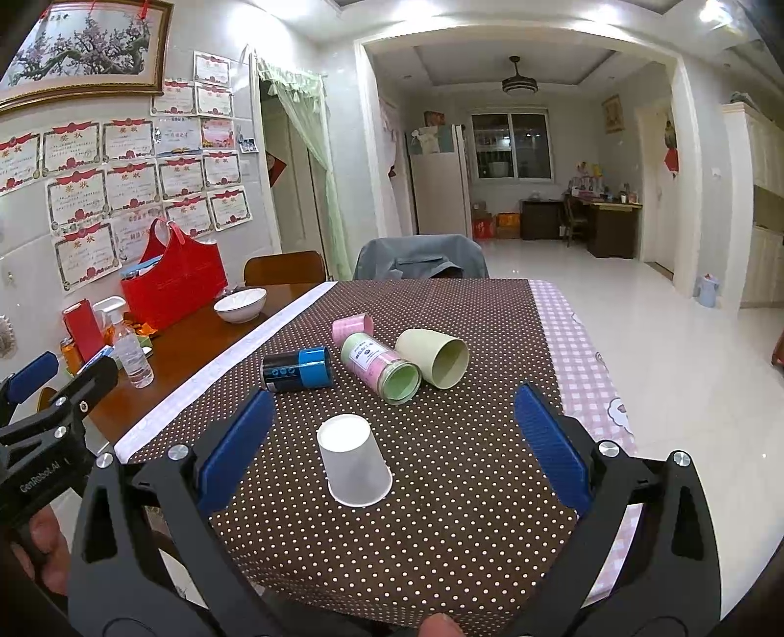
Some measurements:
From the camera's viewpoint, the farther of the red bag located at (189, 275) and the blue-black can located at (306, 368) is the red bag.
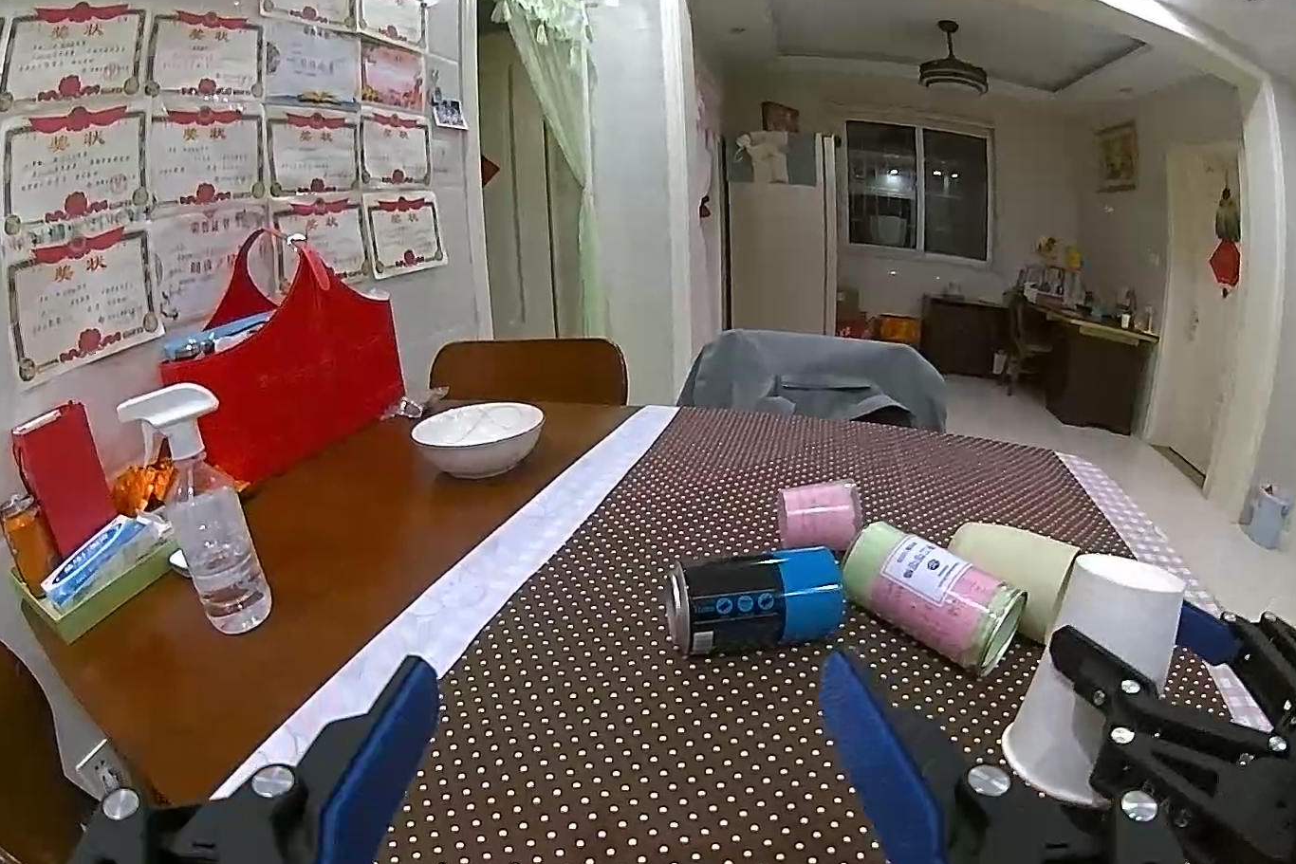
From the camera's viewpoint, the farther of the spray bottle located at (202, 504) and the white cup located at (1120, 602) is the spray bottle.
